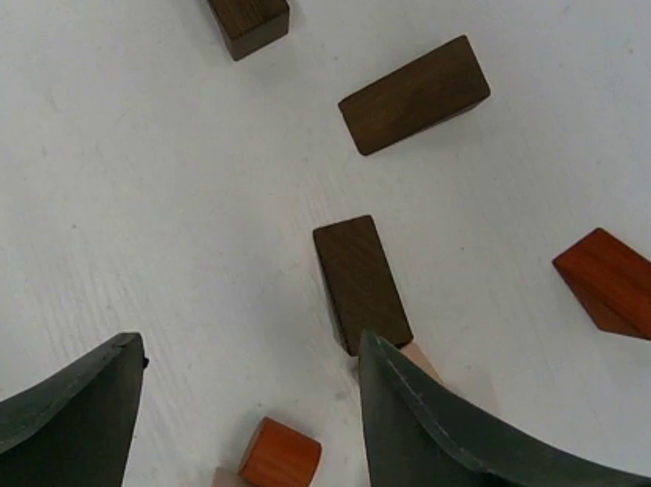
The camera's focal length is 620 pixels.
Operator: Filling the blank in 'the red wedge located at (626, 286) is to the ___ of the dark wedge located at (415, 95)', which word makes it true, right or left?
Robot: right
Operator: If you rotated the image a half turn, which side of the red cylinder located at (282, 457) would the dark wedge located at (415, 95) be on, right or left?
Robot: left
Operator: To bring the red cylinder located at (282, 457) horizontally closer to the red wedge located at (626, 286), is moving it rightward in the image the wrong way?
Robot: no
